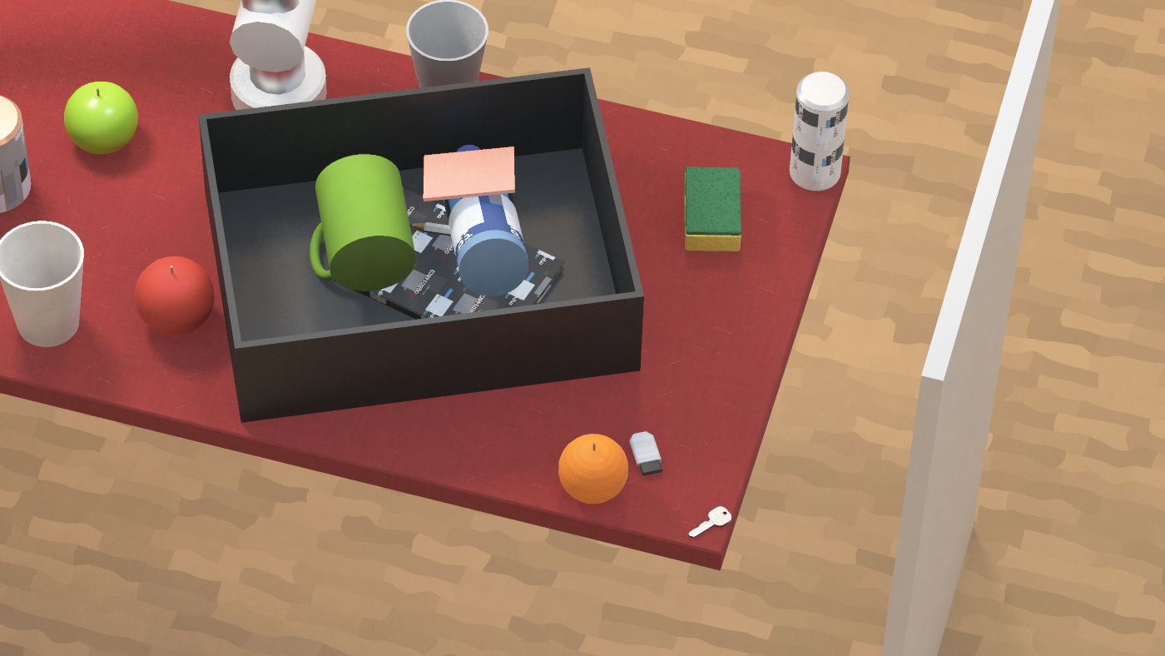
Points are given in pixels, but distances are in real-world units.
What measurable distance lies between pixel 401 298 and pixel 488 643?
628 millimetres

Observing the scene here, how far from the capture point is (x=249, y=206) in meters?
4.133

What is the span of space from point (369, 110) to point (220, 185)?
0.179 meters

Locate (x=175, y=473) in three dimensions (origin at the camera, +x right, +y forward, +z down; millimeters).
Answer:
(-472, 4676, 168)

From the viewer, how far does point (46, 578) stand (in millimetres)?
4582

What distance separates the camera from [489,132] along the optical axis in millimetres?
4144

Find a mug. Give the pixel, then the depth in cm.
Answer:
(363, 224), 399.0 cm

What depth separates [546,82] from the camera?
4.097m

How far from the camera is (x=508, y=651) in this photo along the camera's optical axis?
4.534 m

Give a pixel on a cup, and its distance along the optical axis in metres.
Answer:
[42, 280], 4.035 metres

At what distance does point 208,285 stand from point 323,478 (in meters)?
0.710

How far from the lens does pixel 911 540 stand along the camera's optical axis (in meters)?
3.761

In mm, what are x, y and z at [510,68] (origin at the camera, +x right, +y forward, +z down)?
(-90, 5068, -326)

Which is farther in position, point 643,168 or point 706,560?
point 643,168

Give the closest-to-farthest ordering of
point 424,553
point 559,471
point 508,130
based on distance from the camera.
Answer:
point 559,471
point 508,130
point 424,553

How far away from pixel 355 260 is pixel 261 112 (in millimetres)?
186

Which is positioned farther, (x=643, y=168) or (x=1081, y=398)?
(x=1081, y=398)

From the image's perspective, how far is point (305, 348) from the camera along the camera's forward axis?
12.771 ft

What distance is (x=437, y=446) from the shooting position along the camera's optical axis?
12.976ft
